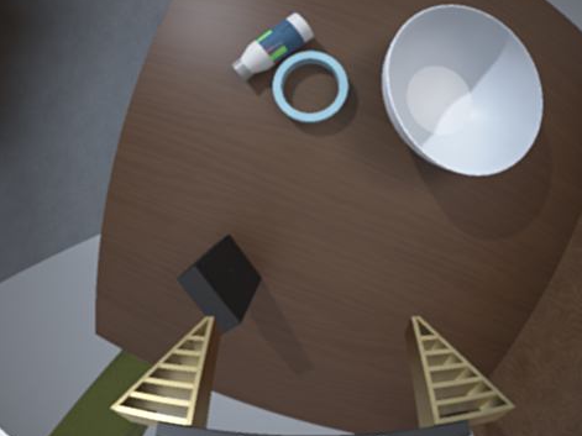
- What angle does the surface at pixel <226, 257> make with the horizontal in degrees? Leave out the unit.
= 90
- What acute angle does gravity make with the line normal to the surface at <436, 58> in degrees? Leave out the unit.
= 40
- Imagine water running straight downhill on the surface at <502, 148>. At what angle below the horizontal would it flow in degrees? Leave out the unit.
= 74
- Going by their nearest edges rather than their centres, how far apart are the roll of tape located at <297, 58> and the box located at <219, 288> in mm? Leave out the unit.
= 188
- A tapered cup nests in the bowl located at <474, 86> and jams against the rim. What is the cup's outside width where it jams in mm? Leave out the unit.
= 198
